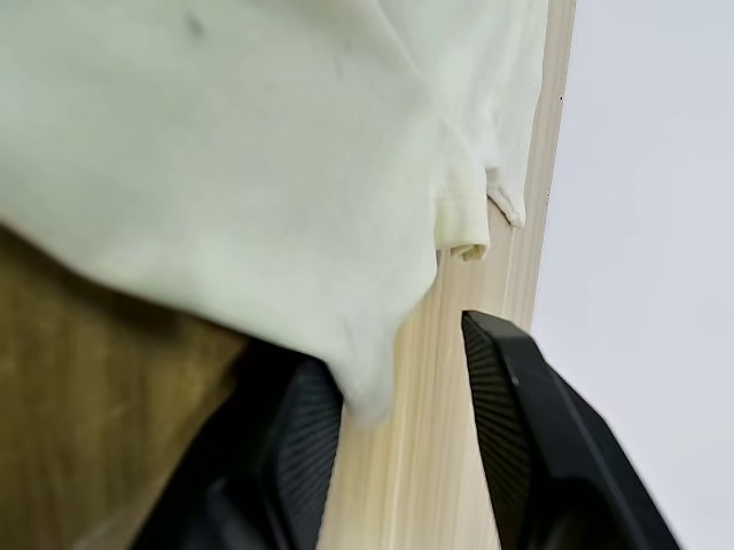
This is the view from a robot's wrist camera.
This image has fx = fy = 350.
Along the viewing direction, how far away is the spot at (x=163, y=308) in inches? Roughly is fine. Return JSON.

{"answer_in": 3}

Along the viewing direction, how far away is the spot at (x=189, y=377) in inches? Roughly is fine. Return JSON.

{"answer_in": 3}

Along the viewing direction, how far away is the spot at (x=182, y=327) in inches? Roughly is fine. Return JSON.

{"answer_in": 3}

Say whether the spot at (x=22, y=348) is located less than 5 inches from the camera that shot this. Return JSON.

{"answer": true}

